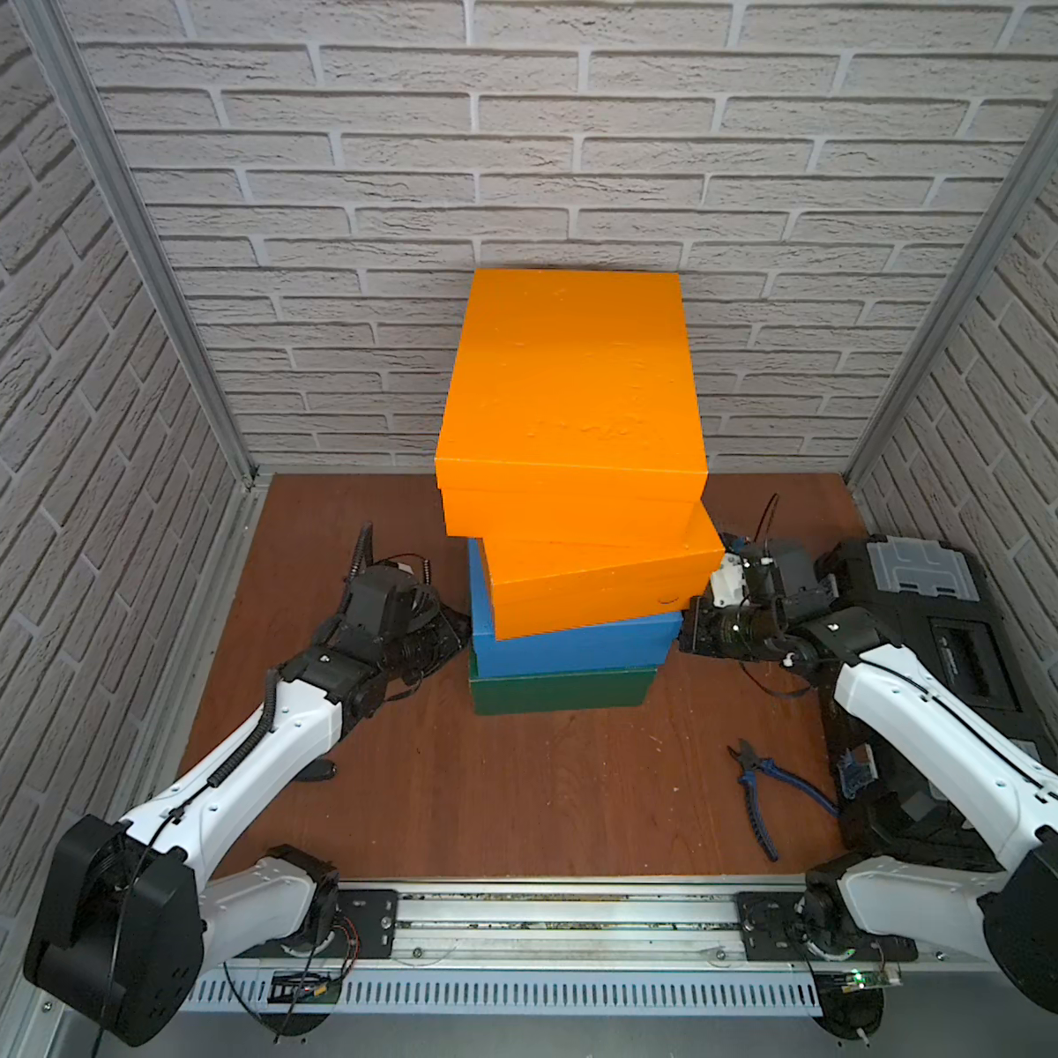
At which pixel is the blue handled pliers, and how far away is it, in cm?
(751, 763), 87.2 cm
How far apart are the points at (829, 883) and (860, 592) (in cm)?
37.8
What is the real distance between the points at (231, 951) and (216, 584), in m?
0.689
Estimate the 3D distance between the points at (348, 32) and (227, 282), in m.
0.398
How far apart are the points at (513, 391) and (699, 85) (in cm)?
47.4
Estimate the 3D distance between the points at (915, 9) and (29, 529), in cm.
114.7
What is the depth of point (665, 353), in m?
0.689
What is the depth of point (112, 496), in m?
0.863
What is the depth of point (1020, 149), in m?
0.825
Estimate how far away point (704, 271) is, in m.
0.966
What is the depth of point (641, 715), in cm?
93.1
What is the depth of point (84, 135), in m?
0.787
